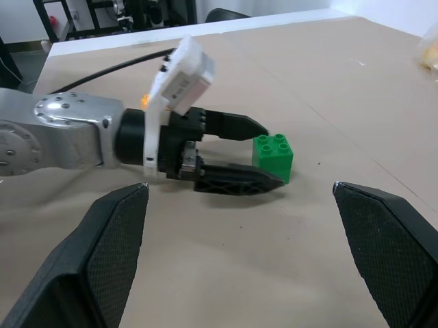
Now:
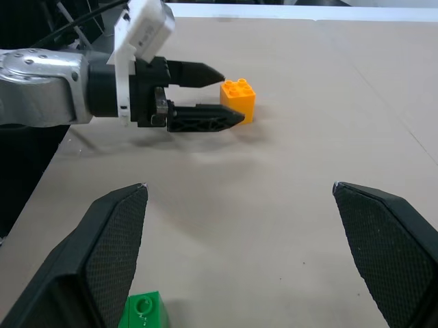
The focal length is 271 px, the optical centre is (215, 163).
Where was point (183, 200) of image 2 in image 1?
hidden
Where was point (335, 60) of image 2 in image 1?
[247, 62]
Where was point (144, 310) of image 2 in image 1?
hidden
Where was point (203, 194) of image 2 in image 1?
hidden
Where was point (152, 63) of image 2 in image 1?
moved
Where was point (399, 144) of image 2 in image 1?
[306, 117]
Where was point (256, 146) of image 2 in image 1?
hidden
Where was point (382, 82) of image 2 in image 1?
[287, 72]
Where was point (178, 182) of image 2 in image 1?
hidden
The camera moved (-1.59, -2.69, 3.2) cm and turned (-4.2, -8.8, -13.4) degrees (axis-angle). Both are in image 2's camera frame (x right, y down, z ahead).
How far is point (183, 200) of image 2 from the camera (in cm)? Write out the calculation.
In image 1: hidden, so can't triangulate
Estimated depth ~ 22.4 cm
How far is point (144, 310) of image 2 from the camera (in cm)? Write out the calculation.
In image 1: hidden, so can't triangulate
Estimated depth ~ 13.5 cm
